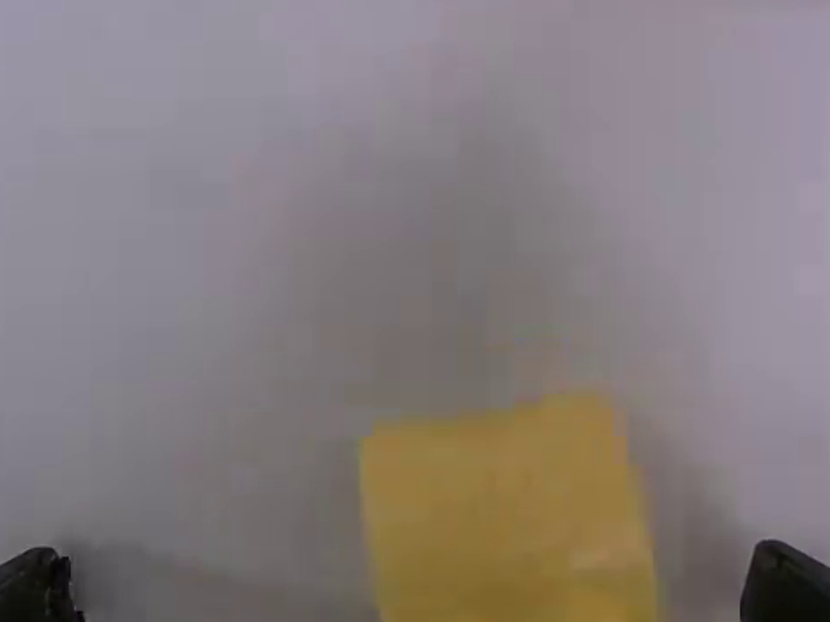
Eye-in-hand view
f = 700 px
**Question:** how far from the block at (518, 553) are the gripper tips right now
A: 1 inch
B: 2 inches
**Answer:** A

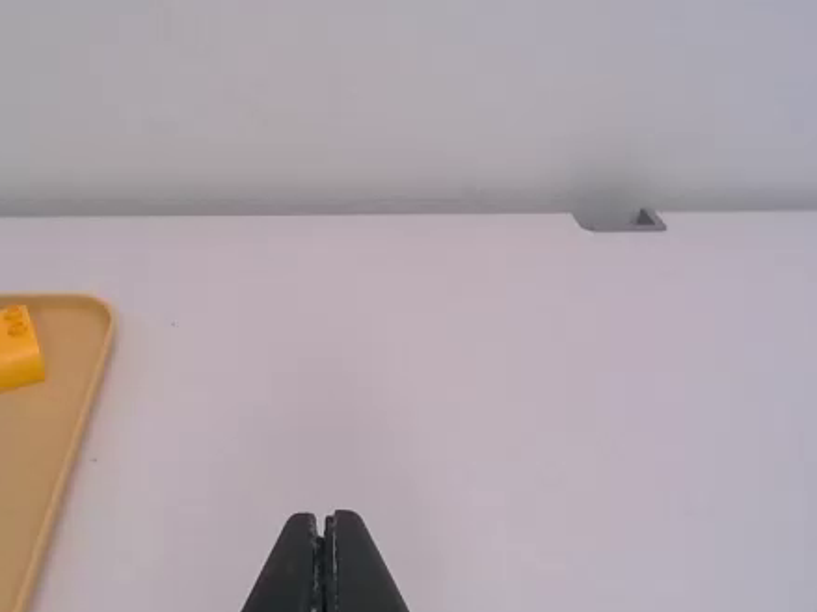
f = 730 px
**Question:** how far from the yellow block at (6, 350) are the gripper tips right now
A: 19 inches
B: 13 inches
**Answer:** B

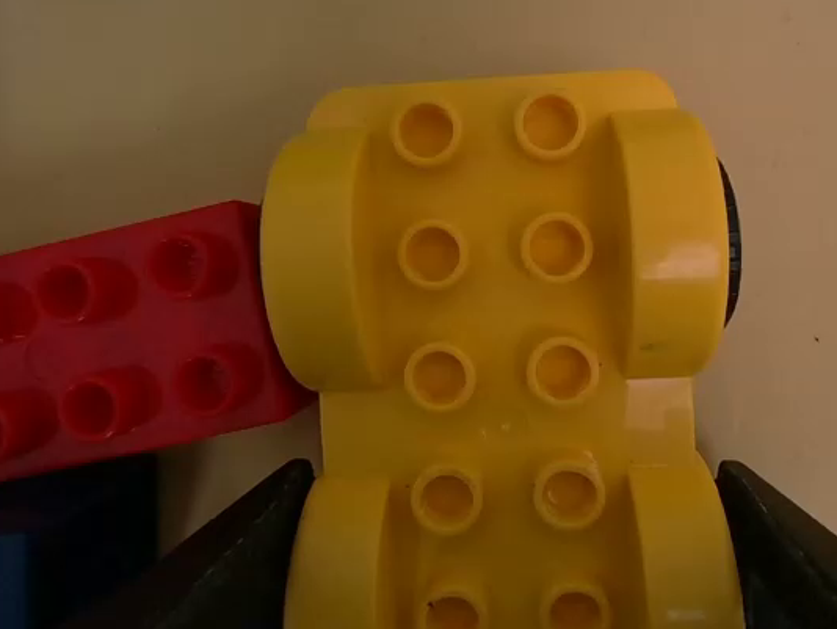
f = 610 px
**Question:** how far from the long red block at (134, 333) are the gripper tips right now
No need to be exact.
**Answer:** 2 inches.

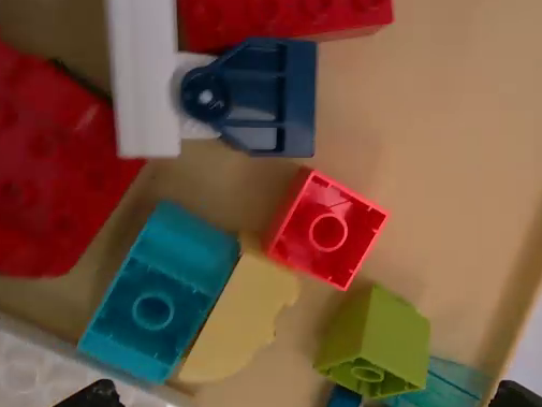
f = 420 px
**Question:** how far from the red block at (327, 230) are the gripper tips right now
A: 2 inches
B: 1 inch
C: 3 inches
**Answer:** C

